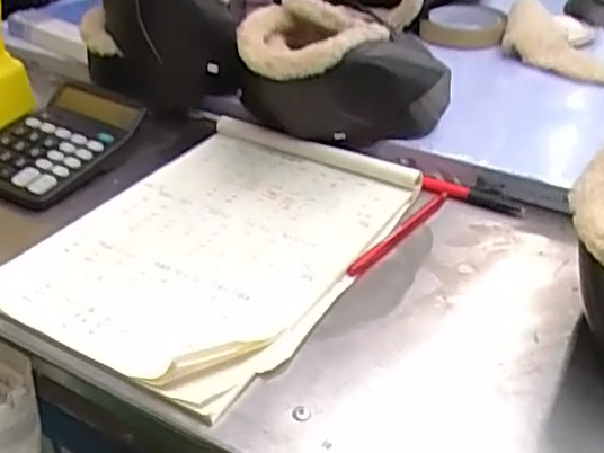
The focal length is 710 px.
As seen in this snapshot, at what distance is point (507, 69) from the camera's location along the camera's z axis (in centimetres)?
79.1

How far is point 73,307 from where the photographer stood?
0.48 m

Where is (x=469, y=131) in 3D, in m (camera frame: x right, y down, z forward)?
(0.166, -0.095, 0.705)

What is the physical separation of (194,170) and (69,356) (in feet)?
0.81

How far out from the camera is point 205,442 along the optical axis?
0.41 meters

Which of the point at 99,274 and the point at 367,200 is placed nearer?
the point at 99,274

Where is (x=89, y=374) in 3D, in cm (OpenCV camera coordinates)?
(-13.4, 9.4, 44.5)

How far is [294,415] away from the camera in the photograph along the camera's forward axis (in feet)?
1.36

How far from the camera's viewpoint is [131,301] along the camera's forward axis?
496mm

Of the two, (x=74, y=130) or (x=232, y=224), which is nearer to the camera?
(x=232, y=224)

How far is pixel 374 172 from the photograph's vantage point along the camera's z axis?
62.3 cm

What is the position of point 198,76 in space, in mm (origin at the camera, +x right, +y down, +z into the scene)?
(-102, -149, 697)

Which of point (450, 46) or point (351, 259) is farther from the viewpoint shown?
point (450, 46)

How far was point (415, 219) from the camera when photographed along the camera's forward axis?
1.903 feet

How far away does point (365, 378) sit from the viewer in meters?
0.44

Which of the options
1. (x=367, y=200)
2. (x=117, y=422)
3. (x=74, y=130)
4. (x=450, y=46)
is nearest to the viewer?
(x=117, y=422)

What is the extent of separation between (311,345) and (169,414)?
10.2cm

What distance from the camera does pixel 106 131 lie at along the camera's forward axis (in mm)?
654

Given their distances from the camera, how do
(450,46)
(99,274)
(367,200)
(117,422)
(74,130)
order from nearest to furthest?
(117,422) < (99,274) < (367,200) < (74,130) < (450,46)

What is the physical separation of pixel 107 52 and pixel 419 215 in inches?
13.75

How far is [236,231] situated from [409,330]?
0.17 metres

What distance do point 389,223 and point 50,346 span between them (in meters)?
0.27

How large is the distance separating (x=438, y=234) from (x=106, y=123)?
0.33 meters
